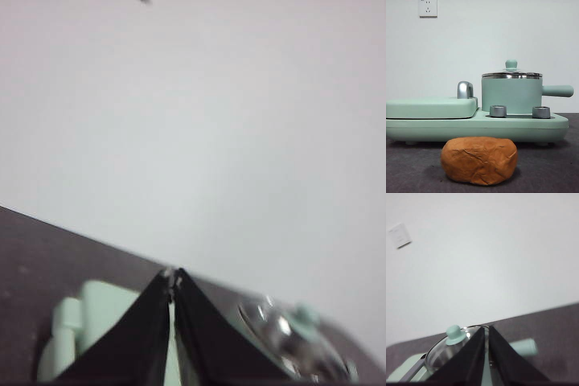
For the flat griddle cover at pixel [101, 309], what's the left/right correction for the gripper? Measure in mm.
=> left by 79
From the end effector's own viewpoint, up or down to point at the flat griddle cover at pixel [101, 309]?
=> down
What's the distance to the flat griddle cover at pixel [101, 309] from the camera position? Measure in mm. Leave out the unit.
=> 408
